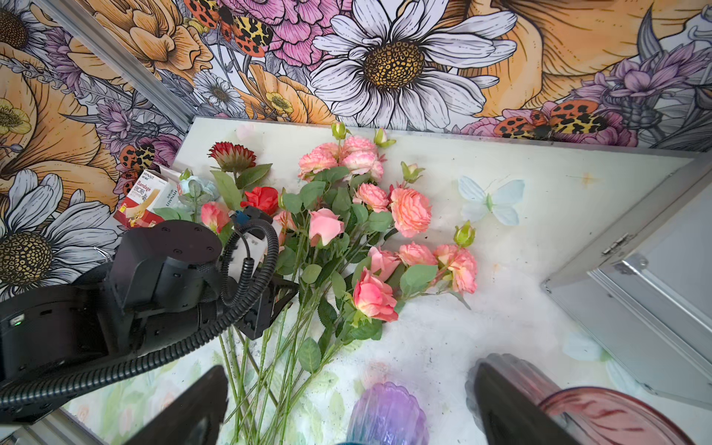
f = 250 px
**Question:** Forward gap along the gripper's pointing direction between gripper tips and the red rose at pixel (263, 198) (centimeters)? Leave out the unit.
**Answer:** 40.7

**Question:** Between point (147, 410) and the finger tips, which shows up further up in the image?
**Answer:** the finger tips

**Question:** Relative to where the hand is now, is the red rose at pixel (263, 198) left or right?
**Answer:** left

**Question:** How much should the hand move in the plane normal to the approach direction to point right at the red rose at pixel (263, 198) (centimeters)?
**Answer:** 17.5 to the left, 7.7 down

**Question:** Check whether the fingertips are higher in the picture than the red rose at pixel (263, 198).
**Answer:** no

